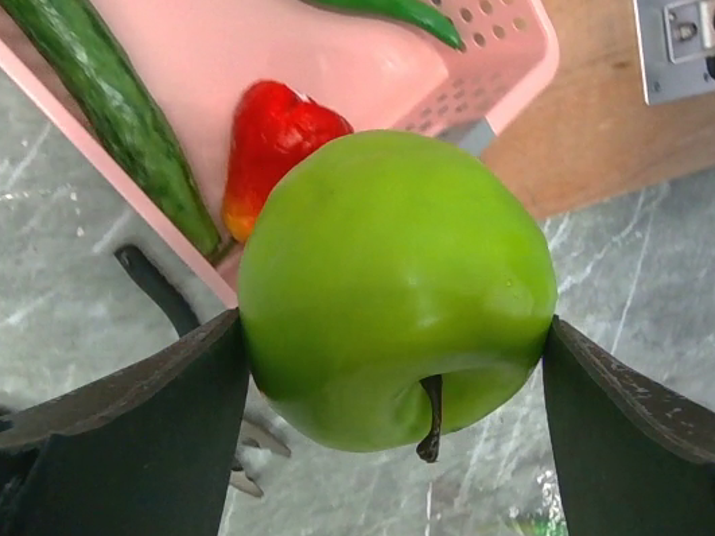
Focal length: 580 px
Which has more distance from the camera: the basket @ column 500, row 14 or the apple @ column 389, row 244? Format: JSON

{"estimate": "basket"}

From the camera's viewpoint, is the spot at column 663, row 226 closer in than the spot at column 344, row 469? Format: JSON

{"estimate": false}

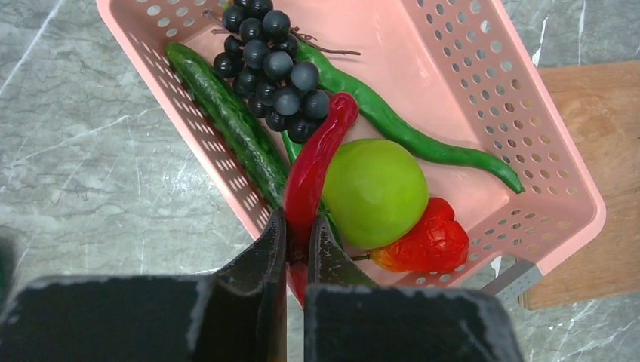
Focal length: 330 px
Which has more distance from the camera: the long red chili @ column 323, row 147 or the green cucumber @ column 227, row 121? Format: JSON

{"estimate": "green cucumber"}

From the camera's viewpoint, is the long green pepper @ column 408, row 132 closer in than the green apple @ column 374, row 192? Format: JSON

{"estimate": false}

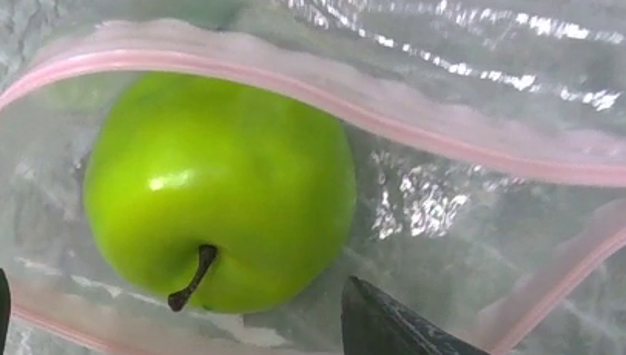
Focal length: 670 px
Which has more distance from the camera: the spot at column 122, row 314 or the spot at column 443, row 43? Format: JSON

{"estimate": "spot at column 122, row 314"}

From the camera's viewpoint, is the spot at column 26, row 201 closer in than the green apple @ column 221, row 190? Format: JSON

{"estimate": false}

